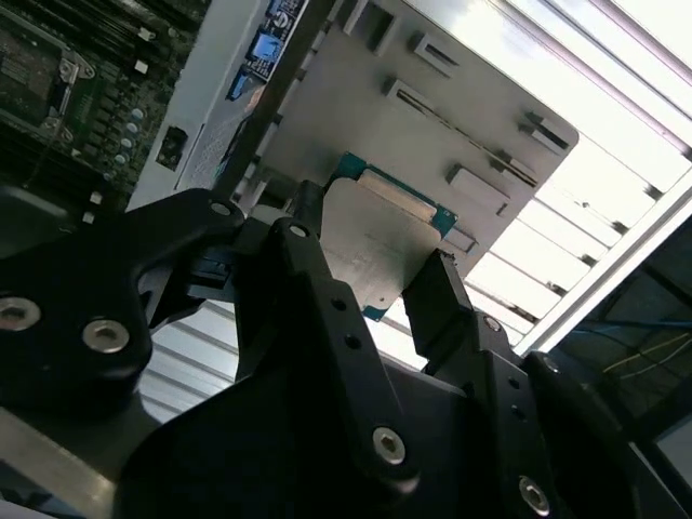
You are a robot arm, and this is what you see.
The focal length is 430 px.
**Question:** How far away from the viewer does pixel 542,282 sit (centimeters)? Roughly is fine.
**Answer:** 42 centimeters.

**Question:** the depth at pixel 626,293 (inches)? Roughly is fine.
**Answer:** 53 inches.

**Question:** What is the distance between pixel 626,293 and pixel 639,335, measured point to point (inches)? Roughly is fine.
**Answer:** 7 inches.

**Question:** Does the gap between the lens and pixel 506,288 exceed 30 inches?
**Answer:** No.

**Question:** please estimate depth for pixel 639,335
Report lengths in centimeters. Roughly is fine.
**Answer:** 142 centimeters.

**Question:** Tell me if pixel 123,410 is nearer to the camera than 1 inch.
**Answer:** No.

